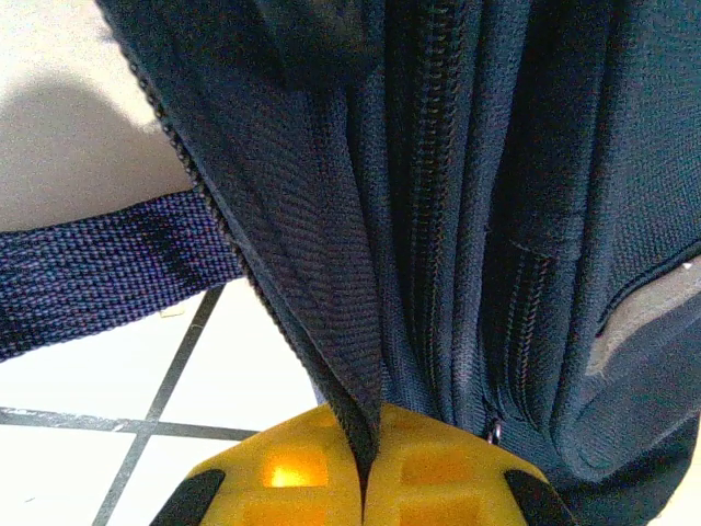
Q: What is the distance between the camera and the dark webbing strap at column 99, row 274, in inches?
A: 3.5
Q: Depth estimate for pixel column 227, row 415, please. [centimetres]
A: 12.0
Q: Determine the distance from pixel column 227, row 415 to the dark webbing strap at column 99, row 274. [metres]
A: 0.054
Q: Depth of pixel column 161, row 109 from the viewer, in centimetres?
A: 4.8
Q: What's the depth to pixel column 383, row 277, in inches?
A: 3.7
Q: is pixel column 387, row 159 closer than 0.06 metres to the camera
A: no
